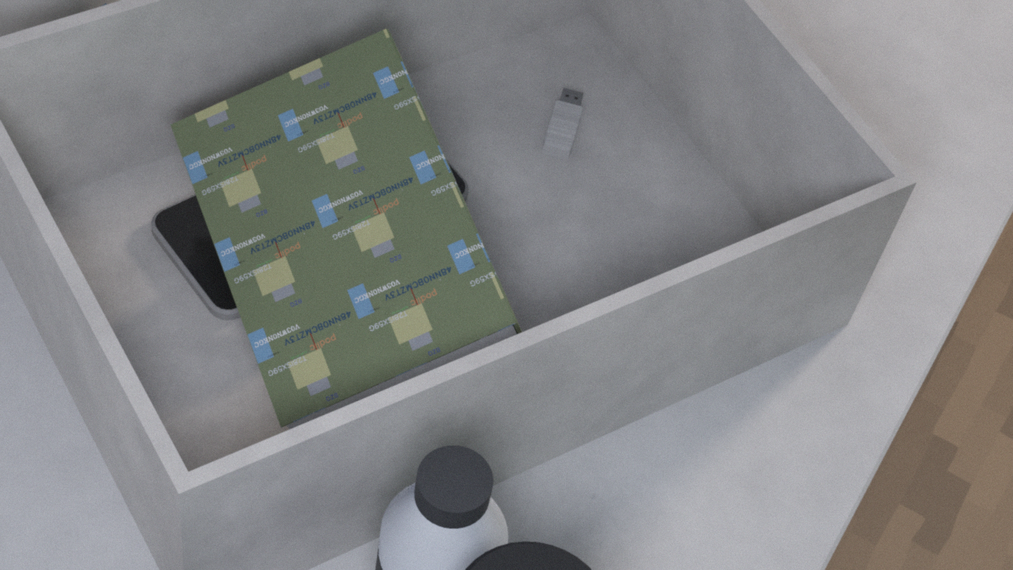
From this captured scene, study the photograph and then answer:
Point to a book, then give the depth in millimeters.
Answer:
[341, 231], 826 millimeters

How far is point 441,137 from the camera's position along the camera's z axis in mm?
973

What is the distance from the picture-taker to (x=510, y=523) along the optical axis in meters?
0.838

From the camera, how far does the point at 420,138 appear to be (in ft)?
2.745

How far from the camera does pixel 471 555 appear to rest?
0.695 meters

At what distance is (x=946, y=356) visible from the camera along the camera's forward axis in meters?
1.940

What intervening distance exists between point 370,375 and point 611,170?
0.783 ft

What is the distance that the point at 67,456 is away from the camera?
0.831 metres

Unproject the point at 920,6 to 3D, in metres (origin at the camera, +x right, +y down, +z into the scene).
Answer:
(0.257, -0.173, 1.086)

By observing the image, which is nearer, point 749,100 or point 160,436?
point 160,436

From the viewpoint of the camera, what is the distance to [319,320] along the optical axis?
2.660 ft

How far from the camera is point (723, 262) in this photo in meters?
0.794

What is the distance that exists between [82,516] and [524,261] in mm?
265

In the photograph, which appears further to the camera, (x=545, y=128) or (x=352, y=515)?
(x=545, y=128)

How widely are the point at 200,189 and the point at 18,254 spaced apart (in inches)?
3.61

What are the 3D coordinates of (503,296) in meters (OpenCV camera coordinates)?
(-0.001, 0.005, 0.801)

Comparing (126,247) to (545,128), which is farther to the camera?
(545,128)

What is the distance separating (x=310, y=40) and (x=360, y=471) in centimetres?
27.3
